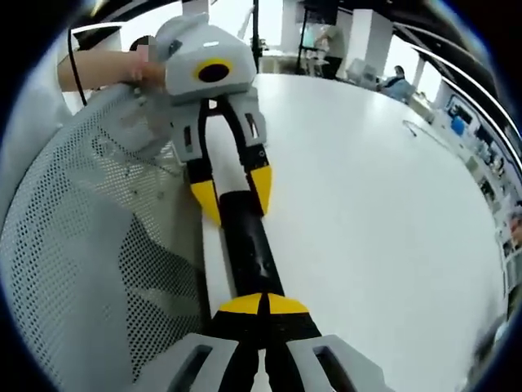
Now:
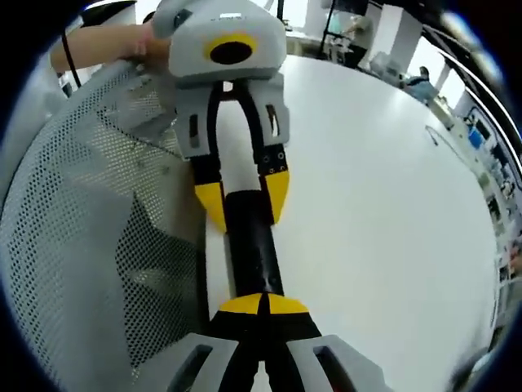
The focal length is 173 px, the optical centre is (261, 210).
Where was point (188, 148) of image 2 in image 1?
[184, 153]
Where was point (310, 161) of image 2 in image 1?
[293, 163]
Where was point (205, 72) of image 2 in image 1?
[195, 90]
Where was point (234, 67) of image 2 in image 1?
[217, 84]
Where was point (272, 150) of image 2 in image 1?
[253, 150]
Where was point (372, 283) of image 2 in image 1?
[368, 265]
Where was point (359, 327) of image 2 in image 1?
[363, 309]
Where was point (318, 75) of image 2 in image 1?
[297, 89]
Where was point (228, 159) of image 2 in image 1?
[219, 166]
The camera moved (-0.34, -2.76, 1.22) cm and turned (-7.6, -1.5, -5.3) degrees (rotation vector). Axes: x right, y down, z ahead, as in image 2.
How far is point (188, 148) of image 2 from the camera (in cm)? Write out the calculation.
Match in image 1: (184, 153)
Lens distortion: too large to triangulate
Depth ≈ 11.4 cm
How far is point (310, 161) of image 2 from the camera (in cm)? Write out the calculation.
Match in image 1: (293, 163)
Lens distortion: small
With the camera's turn undone = (293, 163) rotated by (7.6, 1.5, 5.3) degrees = (305, 141)
Parallax in y = 141 − 161 = -20 px
Pixels from centre = 141 − 210 = -69 px
Depth = (focal length × move down − pixels from centre × move ahead) / parallax = (173 × (-2.76) − (-69) × 1.22) / (-20) = (-477.48 − (-84.18)) / (-20) = -393.3 / (-20) = 19.7 cm
